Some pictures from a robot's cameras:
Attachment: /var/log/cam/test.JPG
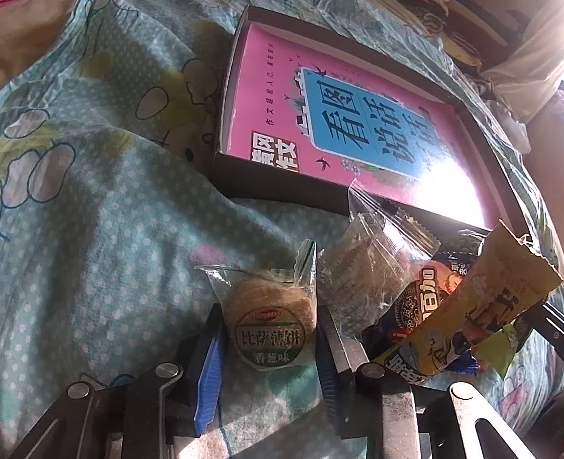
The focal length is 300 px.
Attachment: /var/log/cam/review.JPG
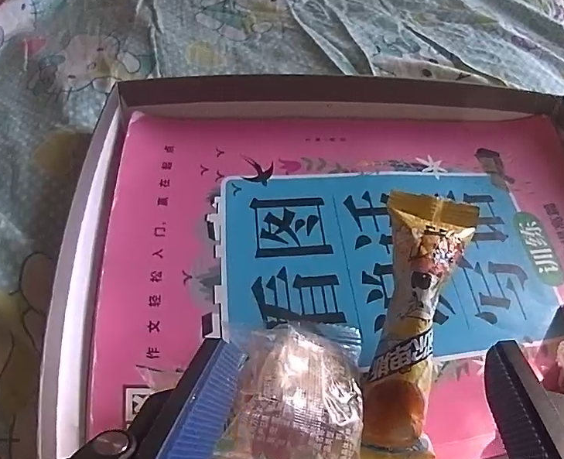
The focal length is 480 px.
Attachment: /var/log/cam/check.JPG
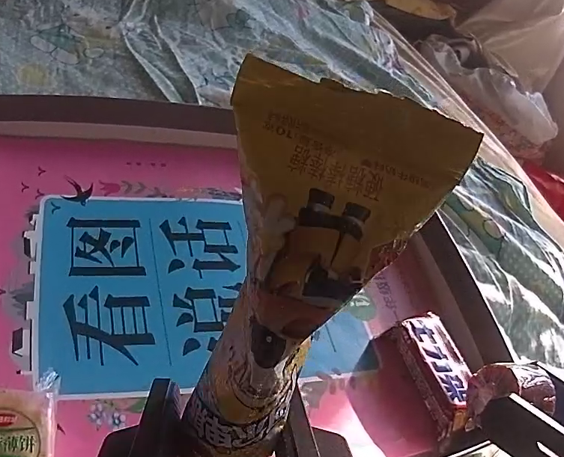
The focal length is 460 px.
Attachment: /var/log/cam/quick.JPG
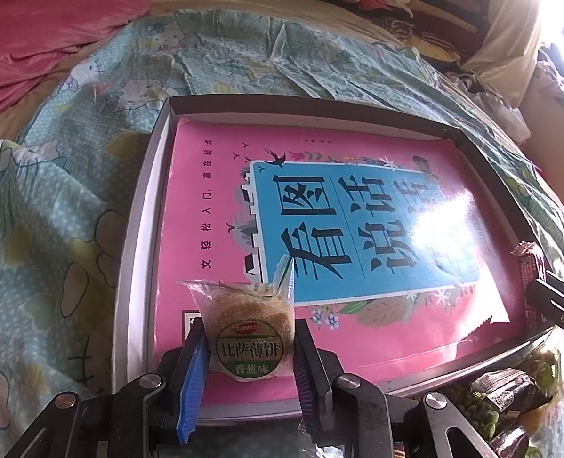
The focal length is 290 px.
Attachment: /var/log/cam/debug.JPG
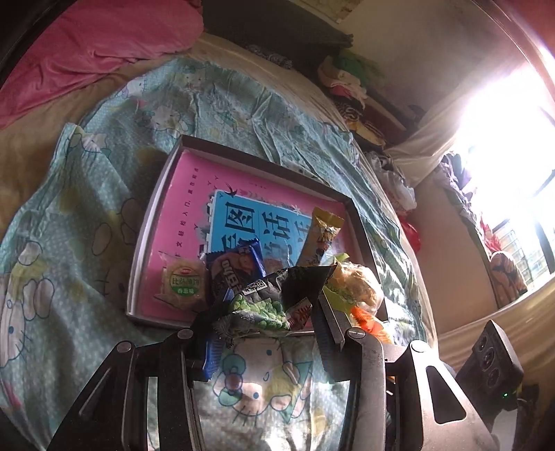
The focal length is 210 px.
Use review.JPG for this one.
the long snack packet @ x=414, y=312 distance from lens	0.167 m
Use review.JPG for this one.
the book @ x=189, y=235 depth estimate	0.233 m
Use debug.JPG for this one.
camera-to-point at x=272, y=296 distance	0.099 m
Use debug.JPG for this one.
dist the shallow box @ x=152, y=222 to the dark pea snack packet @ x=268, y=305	0.157 m
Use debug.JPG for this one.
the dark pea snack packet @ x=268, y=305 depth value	0.096 m
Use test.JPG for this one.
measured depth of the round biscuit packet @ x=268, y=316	0.103 m
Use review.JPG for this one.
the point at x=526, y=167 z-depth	0.276 m
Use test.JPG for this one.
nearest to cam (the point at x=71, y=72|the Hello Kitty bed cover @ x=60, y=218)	the Hello Kitty bed cover @ x=60, y=218
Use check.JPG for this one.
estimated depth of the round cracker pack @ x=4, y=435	0.119 m
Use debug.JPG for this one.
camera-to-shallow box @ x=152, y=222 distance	0.188 m
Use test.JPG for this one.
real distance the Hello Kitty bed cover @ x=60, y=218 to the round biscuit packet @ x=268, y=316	0.108 m
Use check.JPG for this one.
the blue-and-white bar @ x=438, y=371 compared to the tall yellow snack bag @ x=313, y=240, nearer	the tall yellow snack bag
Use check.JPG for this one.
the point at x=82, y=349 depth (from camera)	0.177 m
